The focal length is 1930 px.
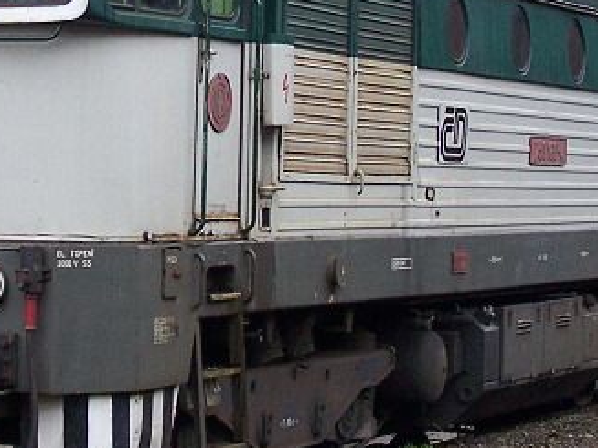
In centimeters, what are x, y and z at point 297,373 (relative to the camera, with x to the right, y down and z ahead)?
(-1, 76, 987)

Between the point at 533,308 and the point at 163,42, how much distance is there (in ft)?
16.0

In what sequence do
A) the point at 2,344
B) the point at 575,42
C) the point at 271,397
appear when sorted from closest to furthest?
the point at 2,344
the point at 271,397
the point at 575,42

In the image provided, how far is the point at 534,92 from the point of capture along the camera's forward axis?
12366 mm

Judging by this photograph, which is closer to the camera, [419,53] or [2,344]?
[2,344]

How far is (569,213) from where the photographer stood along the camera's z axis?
13044 mm

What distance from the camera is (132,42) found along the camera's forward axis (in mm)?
8159

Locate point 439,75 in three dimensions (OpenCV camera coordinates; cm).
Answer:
(80, -85, 1107)

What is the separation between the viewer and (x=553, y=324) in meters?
12.9

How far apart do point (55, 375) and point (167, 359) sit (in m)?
0.64

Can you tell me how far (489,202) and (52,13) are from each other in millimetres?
4530

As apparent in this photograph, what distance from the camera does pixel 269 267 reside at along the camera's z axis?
30.1 feet

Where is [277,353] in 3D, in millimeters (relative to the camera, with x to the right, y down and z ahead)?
(-113, 655, 9832)

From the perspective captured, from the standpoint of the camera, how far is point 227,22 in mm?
8859

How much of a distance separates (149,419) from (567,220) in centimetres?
525

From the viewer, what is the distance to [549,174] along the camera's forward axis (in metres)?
12.6

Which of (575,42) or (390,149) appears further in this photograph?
(575,42)

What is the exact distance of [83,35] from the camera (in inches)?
314

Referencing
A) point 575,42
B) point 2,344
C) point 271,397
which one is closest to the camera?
point 2,344

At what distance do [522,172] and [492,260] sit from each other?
784 millimetres

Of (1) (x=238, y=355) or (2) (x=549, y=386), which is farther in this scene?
(2) (x=549, y=386)

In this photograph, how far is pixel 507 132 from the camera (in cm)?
1196

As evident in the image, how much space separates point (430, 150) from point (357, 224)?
995mm
